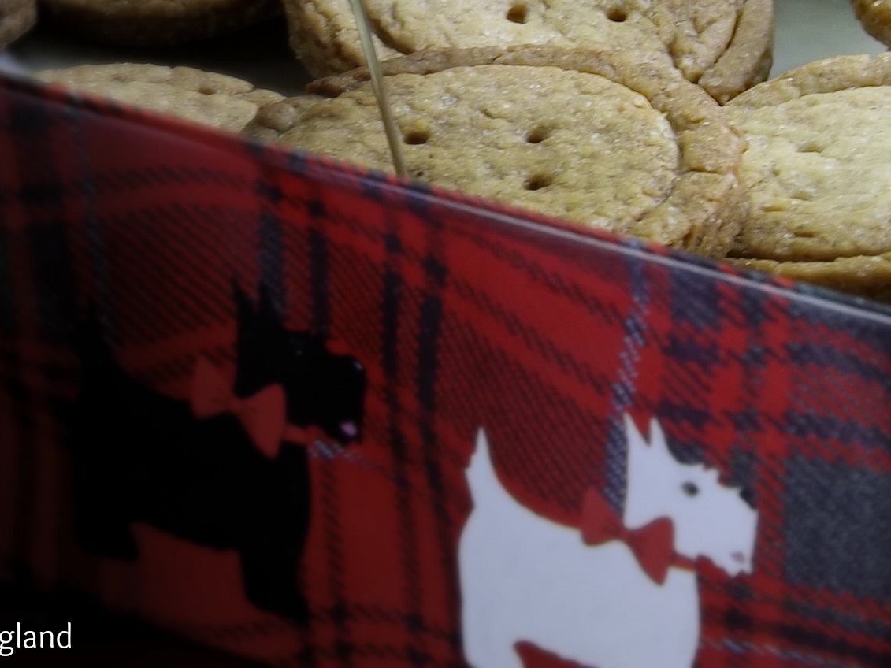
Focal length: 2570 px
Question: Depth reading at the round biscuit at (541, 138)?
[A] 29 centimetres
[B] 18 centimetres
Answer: A

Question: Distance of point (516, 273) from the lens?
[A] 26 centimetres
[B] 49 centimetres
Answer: A

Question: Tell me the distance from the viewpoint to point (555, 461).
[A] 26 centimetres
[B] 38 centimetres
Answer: A

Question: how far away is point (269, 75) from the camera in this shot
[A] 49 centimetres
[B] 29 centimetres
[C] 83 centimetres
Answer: B

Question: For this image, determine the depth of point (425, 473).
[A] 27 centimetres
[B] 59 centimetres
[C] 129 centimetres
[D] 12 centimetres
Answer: A

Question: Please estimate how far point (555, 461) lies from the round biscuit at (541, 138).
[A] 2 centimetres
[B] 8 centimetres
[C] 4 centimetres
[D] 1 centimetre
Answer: C

